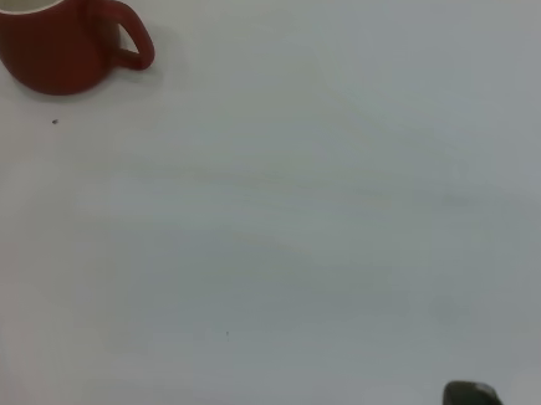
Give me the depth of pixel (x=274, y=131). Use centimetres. The depth is 58.5 centimetres.
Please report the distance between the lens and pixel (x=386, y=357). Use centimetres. I'd say 48.3 centimetres.
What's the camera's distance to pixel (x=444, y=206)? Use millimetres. Depth: 539 millimetres.
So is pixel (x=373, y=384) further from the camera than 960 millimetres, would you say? No.
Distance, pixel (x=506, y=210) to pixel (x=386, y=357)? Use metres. Estimated: 0.142 metres.
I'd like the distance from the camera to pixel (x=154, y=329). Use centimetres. Roughly 50.7 centimetres.
